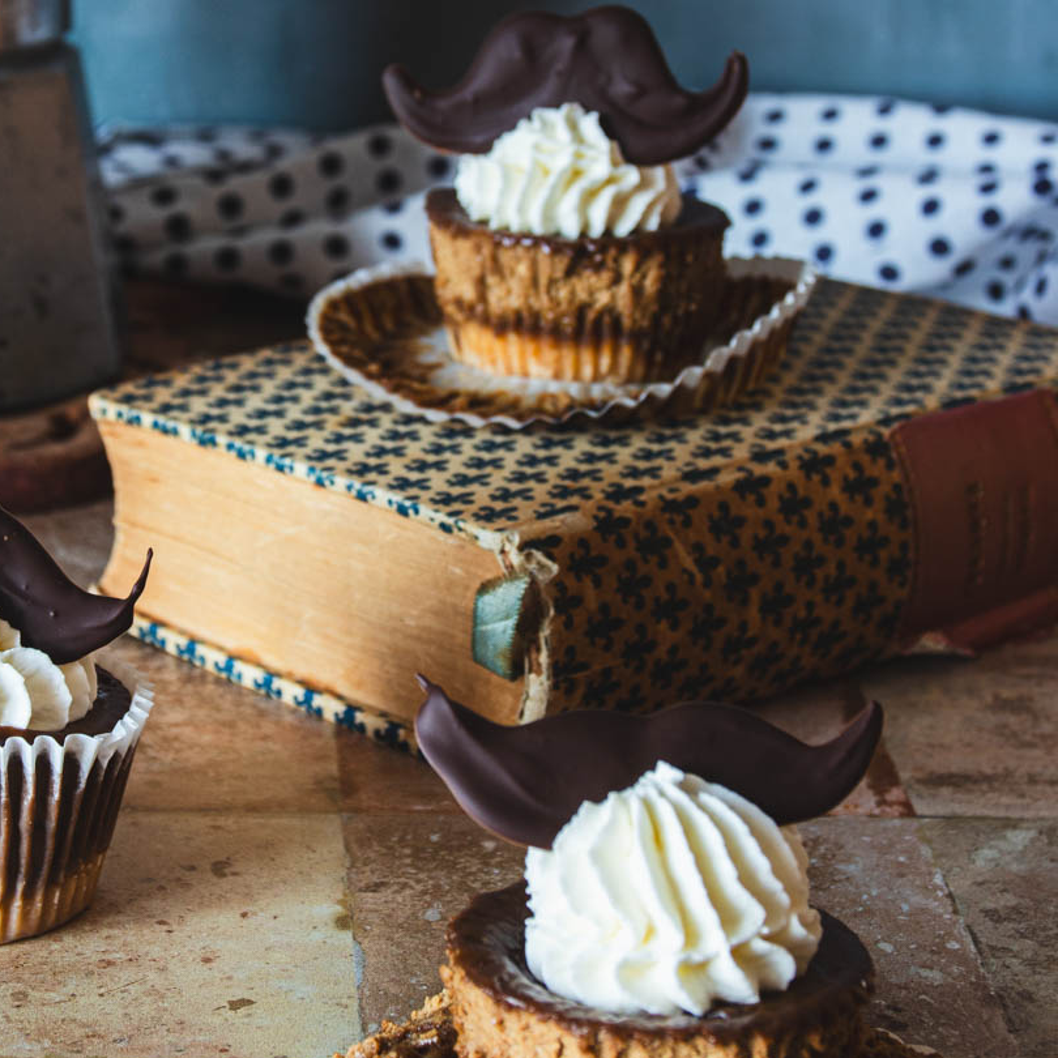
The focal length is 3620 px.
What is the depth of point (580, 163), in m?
0.688
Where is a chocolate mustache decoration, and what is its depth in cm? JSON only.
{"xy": [625, 754], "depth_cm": 51.7}
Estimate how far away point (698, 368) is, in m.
0.682
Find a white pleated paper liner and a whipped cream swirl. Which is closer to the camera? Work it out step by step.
White pleated paper liner: pixel (461, 392), depth ≈ 69.8 cm
Whipped cream swirl: pixel (669, 901), depth ≈ 50.2 cm
Depths: 50.2 < 69.8
Closer to the camera: whipped cream swirl
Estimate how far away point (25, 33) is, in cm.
80.0
